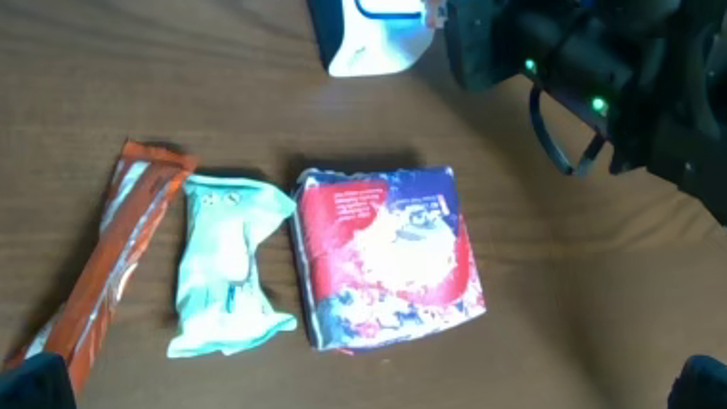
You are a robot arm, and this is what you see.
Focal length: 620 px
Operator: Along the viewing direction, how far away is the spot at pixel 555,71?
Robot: Along the camera's viewing axis, the spot at pixel 555,71 is 327 mm out.
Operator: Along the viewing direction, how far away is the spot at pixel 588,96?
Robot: Along the camera's viewing axis, the spot at pixel 588,96 is 309 mm out.
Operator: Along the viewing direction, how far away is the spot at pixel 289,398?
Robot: Along the camera's viewing axis, the spot at pixel 289,398 is 446 mm out.
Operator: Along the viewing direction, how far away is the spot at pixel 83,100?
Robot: Along the camera's viewing axis, the spot at pixel 83,100 is 426 mm out.
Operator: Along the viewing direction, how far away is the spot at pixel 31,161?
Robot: Along the camera's viewing axis, the spot at pixel 31,161 is 402 mm out.
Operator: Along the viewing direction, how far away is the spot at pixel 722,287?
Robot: Along the camera's viewing axis, the spot at pixel 722,287 is 715 mm out.
